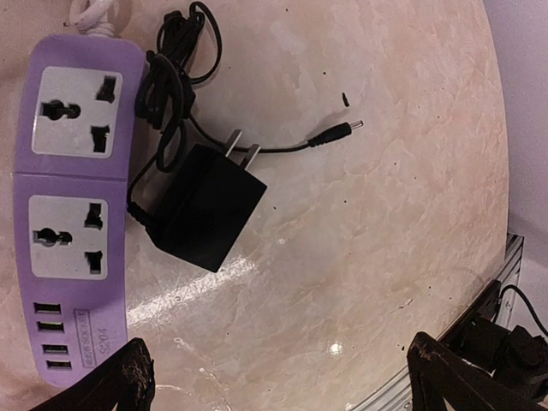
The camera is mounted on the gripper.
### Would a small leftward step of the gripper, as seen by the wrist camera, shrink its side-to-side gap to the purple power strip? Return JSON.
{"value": "yes"}

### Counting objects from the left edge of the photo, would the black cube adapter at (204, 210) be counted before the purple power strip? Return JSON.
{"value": "no"}

